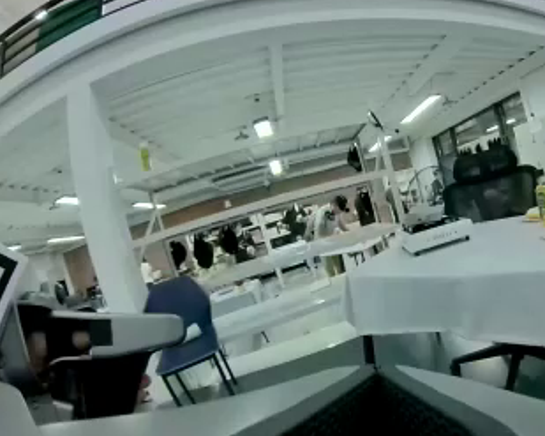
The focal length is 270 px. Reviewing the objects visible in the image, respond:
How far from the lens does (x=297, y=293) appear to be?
2327 mm

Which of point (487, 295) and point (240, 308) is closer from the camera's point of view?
point (487, 295)

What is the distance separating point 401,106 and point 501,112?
6.117ft

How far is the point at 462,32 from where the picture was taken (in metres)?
1.903

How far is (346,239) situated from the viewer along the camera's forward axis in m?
1.907

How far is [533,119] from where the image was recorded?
255.9cm

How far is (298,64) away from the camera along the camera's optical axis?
281.6 centimetres

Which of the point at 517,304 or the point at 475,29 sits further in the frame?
the point at 475,29

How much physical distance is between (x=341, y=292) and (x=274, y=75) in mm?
2175

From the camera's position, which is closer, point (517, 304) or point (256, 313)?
point (517, 304)

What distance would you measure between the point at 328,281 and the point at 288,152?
4.024 ft

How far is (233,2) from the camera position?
1844 mm

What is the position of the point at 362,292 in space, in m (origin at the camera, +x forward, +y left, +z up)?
(0.894, -0.307, -0.266)

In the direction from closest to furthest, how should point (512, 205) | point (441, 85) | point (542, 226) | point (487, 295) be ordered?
point (487, 295)
point (542, 226)
point (512, 205)
point (441, 85)

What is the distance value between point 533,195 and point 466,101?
13.078ft

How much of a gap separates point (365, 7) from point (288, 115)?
7.880 ft

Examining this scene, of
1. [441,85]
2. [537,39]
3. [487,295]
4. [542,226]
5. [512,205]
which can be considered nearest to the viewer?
[487,295]

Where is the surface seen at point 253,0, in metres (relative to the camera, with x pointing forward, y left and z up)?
(1.832, 0.269, 1.610)

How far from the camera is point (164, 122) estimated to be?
3544 mm

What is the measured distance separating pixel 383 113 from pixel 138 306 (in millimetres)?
4495

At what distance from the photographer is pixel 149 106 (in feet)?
9.967

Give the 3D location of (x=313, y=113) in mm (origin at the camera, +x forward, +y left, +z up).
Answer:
(4206, -571, 1671)

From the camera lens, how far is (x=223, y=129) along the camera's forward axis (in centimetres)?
422.6
